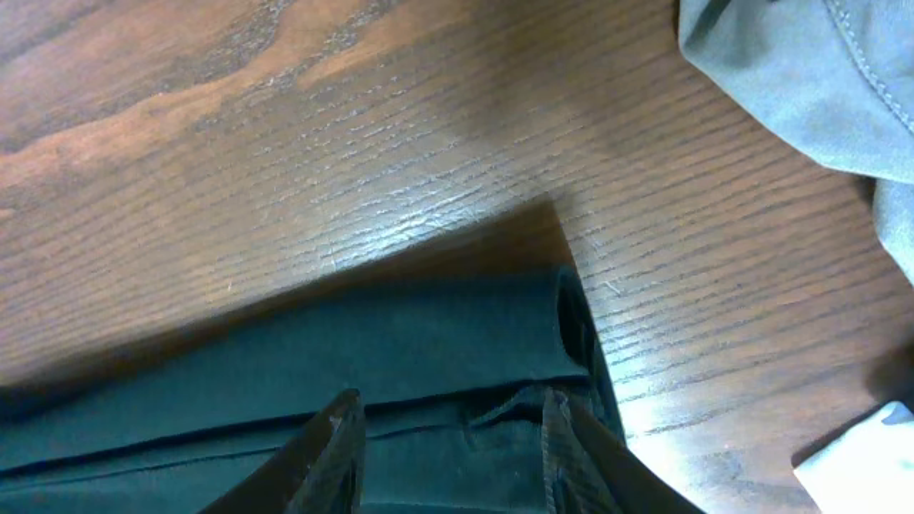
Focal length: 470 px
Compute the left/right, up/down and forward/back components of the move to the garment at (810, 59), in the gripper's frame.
Right by 0.084 m, up by 0.068 m, forward by 0.047 m

